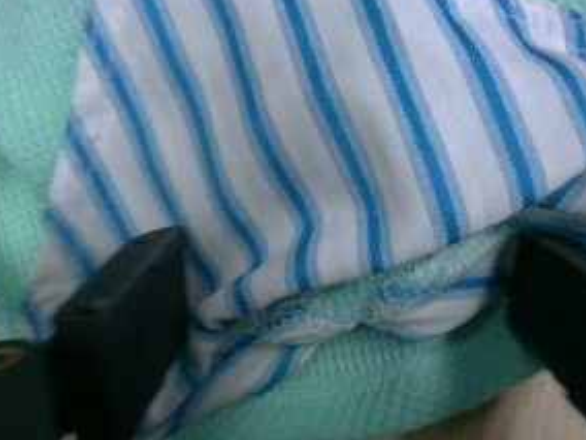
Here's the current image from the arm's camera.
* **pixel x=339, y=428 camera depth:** 10 cm
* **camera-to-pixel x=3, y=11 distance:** 11 cm
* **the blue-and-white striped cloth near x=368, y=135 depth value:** 8 cm
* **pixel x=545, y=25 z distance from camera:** 8 cm
